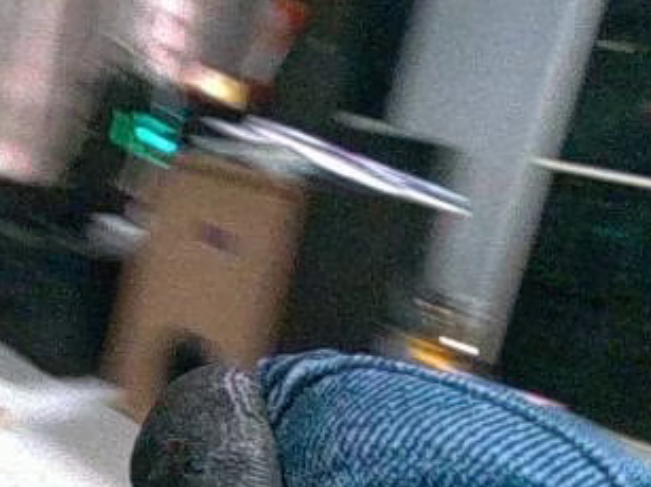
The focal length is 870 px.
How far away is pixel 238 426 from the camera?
0.08 meters

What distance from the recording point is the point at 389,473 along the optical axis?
0.07m

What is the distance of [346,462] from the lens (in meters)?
0.07

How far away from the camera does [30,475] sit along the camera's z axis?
820mm

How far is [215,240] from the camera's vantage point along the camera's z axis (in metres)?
0.95

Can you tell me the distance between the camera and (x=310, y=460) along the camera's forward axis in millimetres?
73

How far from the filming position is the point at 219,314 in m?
0.95

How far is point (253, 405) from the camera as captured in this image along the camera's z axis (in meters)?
0.08
